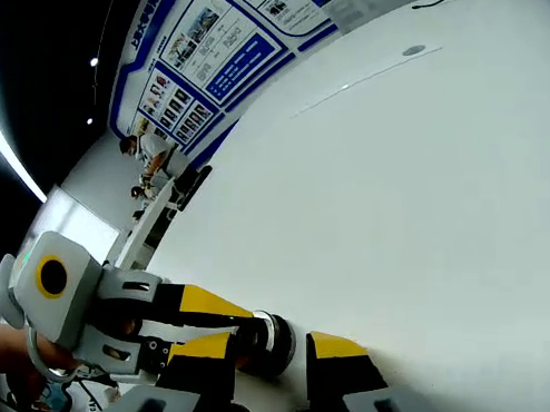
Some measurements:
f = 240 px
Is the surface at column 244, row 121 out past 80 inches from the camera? no
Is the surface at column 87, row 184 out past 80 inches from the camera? yes
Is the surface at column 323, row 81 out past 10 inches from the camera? yes
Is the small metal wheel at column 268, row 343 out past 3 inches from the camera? yes
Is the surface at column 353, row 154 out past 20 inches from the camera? no
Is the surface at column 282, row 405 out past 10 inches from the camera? no
